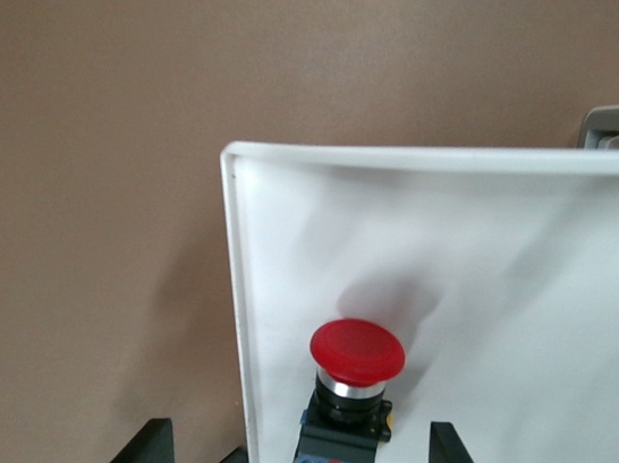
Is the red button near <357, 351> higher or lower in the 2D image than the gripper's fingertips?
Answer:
higher
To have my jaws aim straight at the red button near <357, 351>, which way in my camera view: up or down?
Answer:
up
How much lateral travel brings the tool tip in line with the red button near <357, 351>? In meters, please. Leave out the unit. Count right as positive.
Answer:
0.020
